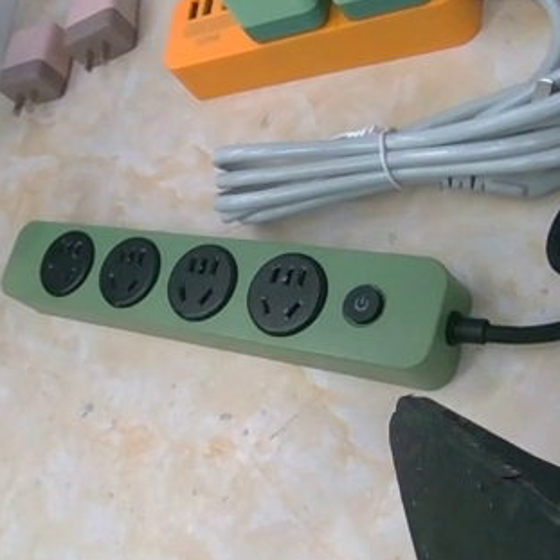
**Supposing the image were spun a quarter turn twice, would the orange socket strip at <225, 63> lie to the left or right of the plug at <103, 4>? Format: JSON**
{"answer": "left"}

**If the picture were mirrored horizontally, on which side of the plug would the green power strip at <341, 310> show up, right or left? Format: JSON**
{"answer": "left"}

**A person facing toward the camera: which side of the orange socket strip at <225, 63> is the green power strip at <341, 310> on for them, right or left? Format: JSON**
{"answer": "left"}

**When painting this scene from back to front, would the plug be painted before the green power strip at <341, 310>? Format: JSON**
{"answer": "yes"}

**If a cord tied at the lens exactly reached the green power strip at <341, 310>, would it be too short for the plug? Format: JSON**
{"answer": "yes"}

